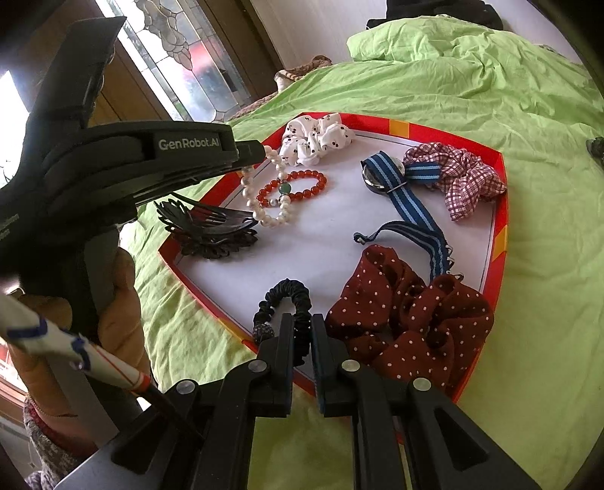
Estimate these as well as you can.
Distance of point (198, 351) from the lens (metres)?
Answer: 0.161 metres
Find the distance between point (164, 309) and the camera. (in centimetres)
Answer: 19.7 centimetres
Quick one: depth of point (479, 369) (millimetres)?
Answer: 98 millimetres
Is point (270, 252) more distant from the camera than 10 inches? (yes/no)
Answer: No
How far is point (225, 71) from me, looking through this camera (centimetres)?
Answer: 70.8 centimetres
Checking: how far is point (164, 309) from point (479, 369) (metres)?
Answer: 0.262 metres
